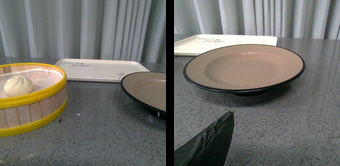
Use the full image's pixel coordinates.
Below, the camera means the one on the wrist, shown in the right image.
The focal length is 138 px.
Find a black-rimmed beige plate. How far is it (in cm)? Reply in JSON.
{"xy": [246, 66], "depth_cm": 31.1}
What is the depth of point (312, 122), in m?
0.195
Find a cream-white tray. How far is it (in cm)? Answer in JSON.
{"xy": [213, 43], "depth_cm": 57.4}
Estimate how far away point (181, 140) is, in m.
0.167
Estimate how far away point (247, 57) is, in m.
0.338
